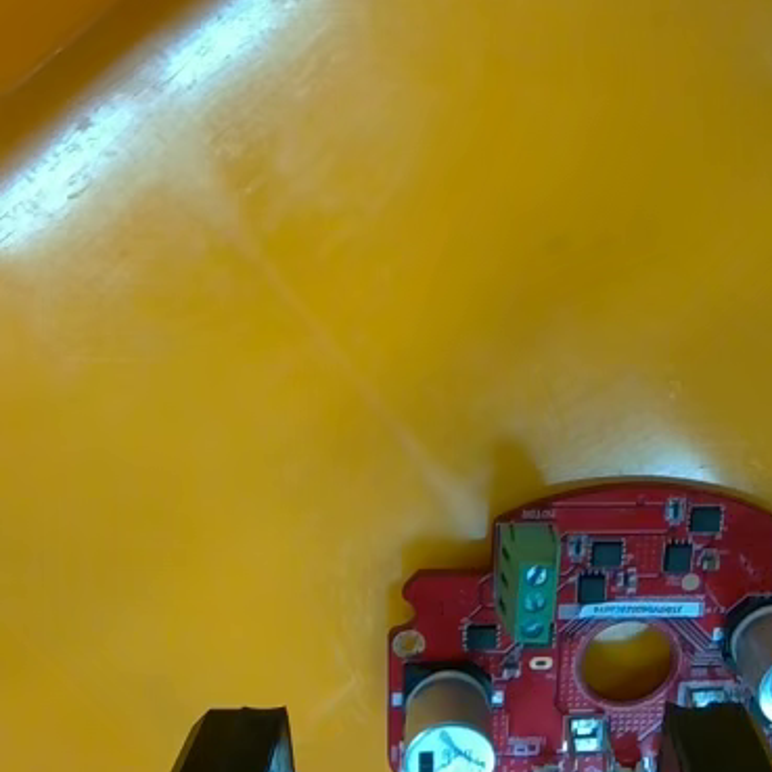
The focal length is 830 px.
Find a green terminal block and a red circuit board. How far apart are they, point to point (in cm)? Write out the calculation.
Green terminal block: at (524, 561), depth: about 14.2 cm
Red circuit board: at (534, 706), depth: about 16.0 cm
Gap across the image: about 3.3 cm
Depth gap = 16.0 - 14.2 = 1.8 cm
Distance = sqrt(gap across the image^2 + depth gap^2) = sqrt(3.3^2 + 1.8^2) = 3.8 cm
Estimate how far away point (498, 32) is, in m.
0.116
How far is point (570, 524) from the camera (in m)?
0.149
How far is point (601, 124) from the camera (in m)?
0.123
